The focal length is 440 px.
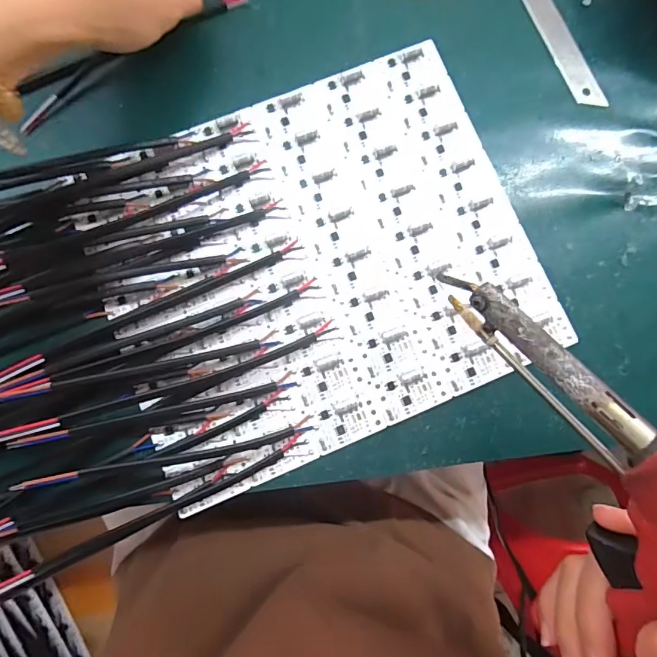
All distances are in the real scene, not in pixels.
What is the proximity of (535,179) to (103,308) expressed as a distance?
0.871 feet

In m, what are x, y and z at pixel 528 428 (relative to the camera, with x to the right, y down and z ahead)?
(0.114, 0.056, 0.251)

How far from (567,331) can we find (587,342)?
1.9 centimetres

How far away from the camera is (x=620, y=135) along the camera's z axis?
26.6cm

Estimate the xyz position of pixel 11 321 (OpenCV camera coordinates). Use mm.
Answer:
(-174, -4, 243)

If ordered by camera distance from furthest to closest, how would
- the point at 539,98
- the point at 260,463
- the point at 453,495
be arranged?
1. the point at 453,495
2. the point at 539,98
3. the point at 260,463

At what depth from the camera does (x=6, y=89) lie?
0.168m

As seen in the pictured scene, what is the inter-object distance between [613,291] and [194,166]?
0.854 ft

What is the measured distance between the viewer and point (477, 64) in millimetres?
265

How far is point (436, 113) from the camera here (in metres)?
0.259

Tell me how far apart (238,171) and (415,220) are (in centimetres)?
10.8

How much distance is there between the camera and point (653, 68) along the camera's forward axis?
0.273 metres

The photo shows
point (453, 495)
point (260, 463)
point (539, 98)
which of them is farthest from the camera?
point (453, 495)

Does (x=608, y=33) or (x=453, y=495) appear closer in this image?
(x=608, y=33)

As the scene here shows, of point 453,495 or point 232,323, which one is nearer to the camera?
point 232,323

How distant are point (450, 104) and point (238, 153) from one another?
133 millimetres

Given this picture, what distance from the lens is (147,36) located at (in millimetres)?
209

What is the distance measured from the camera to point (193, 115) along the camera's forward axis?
0.255m

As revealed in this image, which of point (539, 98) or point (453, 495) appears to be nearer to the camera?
point (539, 98)

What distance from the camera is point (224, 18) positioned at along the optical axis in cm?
25.9

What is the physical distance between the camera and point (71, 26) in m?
0.178

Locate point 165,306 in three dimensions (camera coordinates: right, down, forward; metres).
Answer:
(-0.092, -0.013, 0.247)

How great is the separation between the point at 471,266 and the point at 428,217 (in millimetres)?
39
